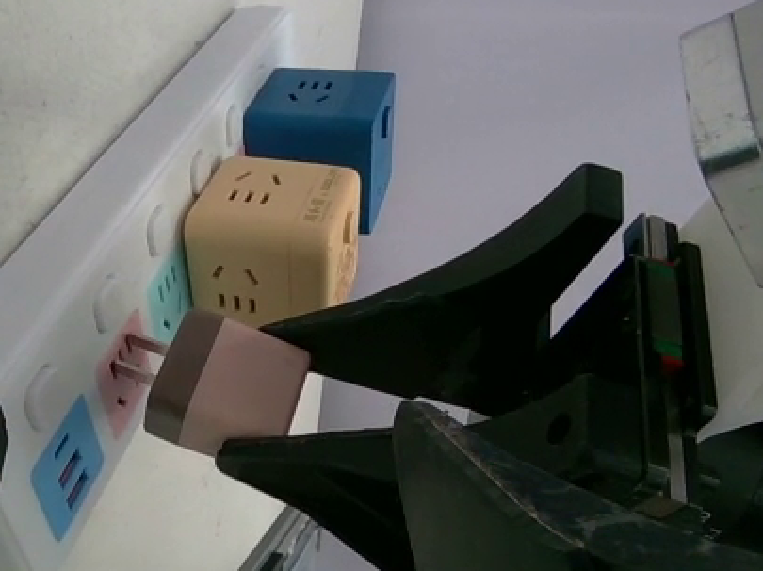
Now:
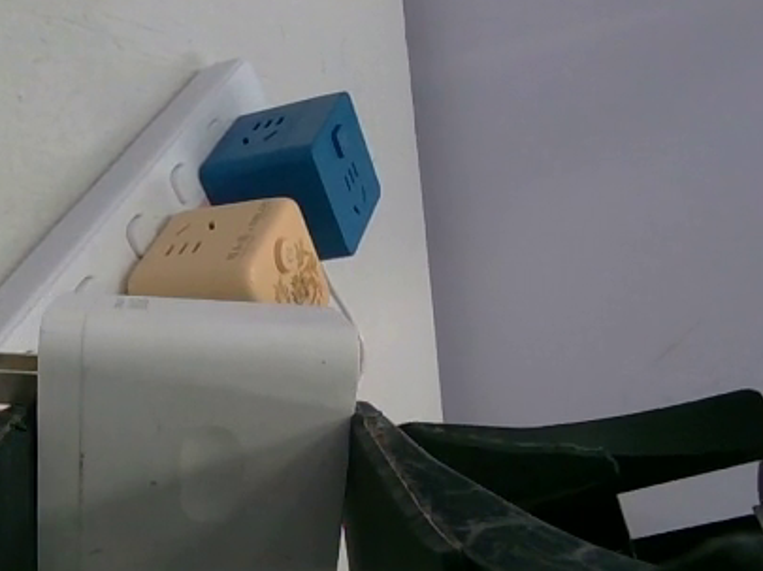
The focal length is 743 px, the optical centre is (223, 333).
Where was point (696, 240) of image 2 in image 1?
hidden
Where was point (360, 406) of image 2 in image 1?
on the gripper
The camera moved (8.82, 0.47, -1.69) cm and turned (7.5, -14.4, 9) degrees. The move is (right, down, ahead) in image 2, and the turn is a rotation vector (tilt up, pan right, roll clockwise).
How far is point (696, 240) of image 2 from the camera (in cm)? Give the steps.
Same point in image 1: hidden, so can't triangulate
Depth ~ 64.8 cm
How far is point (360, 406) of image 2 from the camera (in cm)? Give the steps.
Same point in image 1: it moves with the camera, so can't triangulate
Depth ~ 13.8 cm
